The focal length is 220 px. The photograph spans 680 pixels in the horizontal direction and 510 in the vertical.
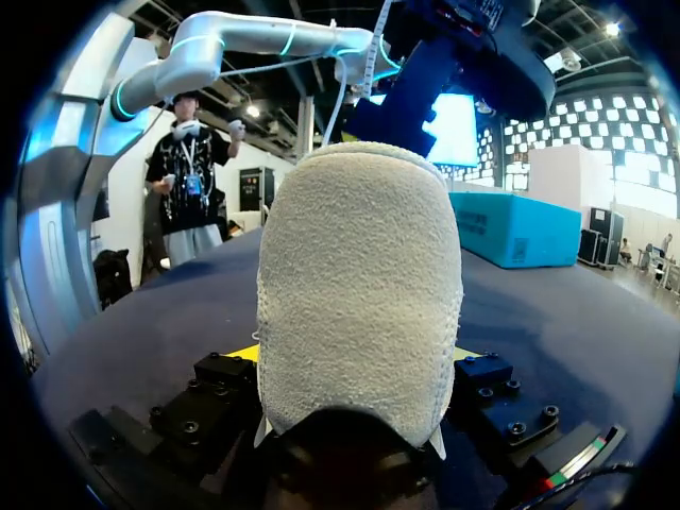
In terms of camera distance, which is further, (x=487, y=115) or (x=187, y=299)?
(x=487, y=115)

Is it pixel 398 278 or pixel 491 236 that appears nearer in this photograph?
pixel 398 278

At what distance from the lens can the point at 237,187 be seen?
13.711 ft

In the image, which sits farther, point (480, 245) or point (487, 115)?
point (487, 115)

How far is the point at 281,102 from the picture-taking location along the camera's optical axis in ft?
13.794

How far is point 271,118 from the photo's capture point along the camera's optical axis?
4.596 metres

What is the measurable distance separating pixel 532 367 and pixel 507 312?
9.6 centimetres

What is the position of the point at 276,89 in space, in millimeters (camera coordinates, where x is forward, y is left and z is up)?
(3729, 1761, 3873)

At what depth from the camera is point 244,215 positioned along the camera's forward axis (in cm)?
395.1

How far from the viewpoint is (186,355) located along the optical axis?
0.434 ft

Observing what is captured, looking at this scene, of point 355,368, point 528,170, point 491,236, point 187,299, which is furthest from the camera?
point 528,170

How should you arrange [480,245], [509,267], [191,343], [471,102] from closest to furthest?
[191,343] → [509,267] → [480,245] → [471,102]

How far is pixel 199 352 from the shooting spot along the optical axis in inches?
5.50

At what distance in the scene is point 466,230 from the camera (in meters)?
0.495

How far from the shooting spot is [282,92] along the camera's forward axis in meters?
3.901

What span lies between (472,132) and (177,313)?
1876mm

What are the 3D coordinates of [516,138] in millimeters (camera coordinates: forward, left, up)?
(4095, -4293, 3249)

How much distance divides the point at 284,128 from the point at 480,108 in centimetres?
551.4

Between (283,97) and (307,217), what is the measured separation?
5.796 metres

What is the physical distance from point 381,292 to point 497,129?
6988 millimetres

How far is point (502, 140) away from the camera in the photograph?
4540 millimetres

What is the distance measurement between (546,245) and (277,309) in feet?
1.722

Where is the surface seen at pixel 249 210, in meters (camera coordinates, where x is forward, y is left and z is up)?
(4.187, 2.185, 1.042)
